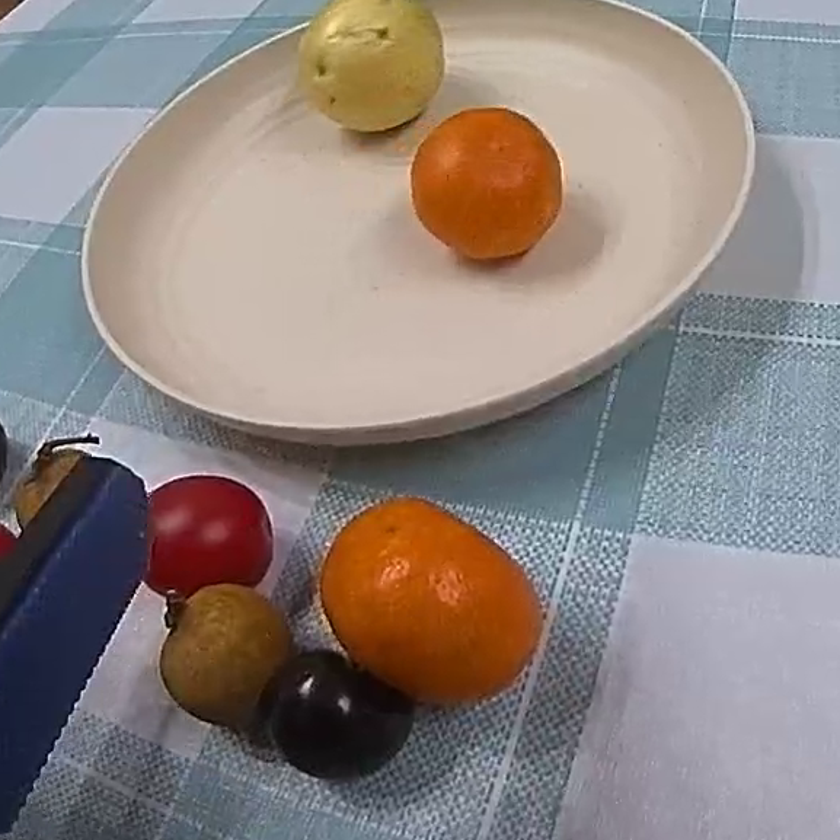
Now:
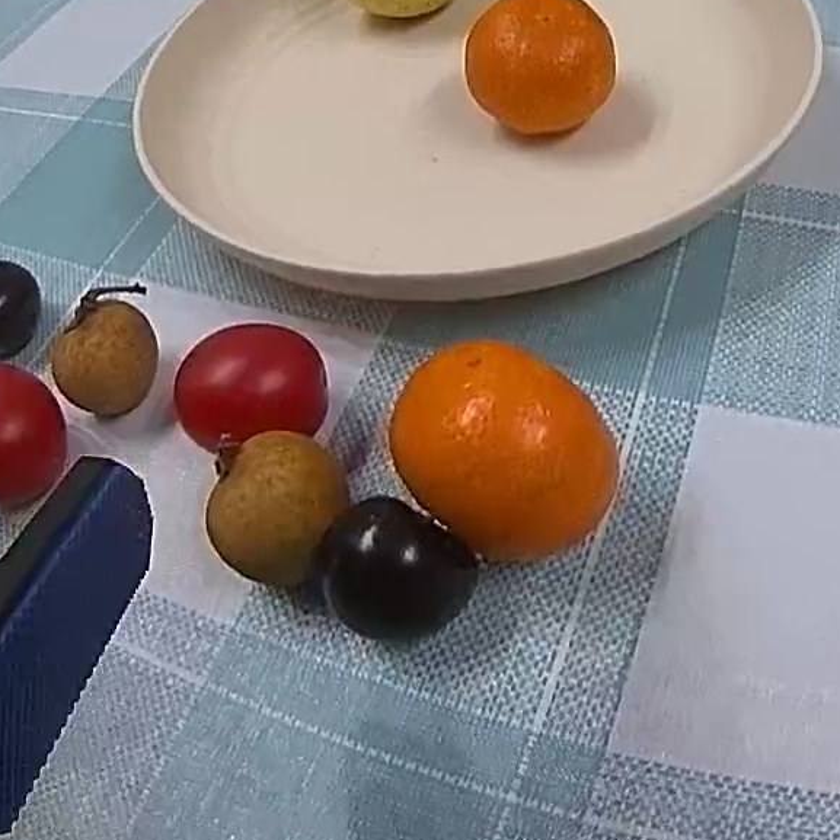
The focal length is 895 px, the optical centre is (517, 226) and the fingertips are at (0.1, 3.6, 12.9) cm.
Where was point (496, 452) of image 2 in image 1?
[414, 613]
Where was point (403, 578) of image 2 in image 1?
[342, 724]
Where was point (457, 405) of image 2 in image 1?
[376, 570]
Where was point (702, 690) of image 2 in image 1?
[634, 819]
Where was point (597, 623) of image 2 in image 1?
[533, 756]
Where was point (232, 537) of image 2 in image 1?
[182, 688]
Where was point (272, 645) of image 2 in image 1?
[232, 778]
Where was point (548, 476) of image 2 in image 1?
[464, 634]
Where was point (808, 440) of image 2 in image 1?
[743, 565]
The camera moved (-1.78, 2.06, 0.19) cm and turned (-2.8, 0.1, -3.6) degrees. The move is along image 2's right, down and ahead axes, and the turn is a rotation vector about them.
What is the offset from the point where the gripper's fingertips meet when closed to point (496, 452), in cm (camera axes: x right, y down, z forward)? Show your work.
Match in image 1: (414, 613)
Lens distortion: too large to triangulate
Depth by eye ≈ 13.6 cm
Right of the camera = (x - centre x) * depth / focal length = (496 - 517) * 13.6 / 895 = -0.3 cm
Down from the camera = (y - centre y) * depth / focal length = (452 - 226) * 13.6 / 895 = 3.4 cm
From the fingertips = (right, down, depth) - fingertips = (-0.3, 3.4, 13.6) - (0.1, 3.6, 12.9) = (-0.4, -0.2, 0.7) cm
Between the fingers? maybe
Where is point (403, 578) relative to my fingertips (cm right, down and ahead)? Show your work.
Match in image 1: (342, 724)
Lens distortion: too large to triangulate
Depth by eye ≈ 13.7 cm
Right of the camera ≈ -1.8 cm
Down from the camera ≈ 5.7 cm
From the fingertips = (right, down, depth) - fingertips = (-1.8, 5.7, 13.7) - (0.1, 3.6, 12.9) = (-1.9, 2.1, 0.8) cm
Between the fingers? no
